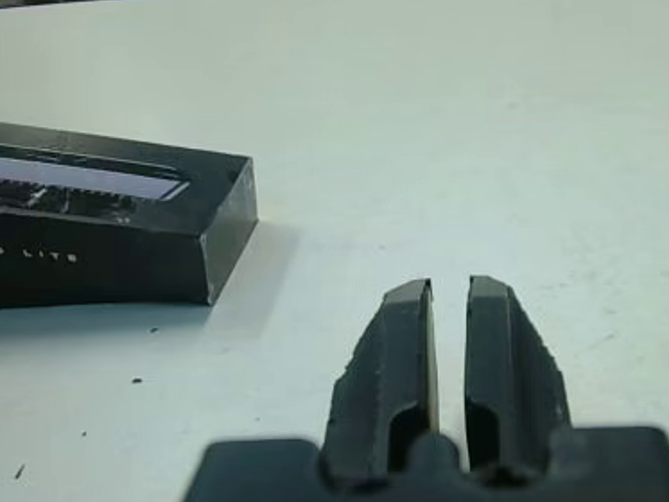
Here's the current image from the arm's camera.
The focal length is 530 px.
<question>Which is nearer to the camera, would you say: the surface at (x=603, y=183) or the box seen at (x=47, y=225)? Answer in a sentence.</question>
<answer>Of the surface at (x=603, y=183) and the box seen at (x=47, y=225), the shallower in depth is the box seen at (x=47, y=225).</answer>
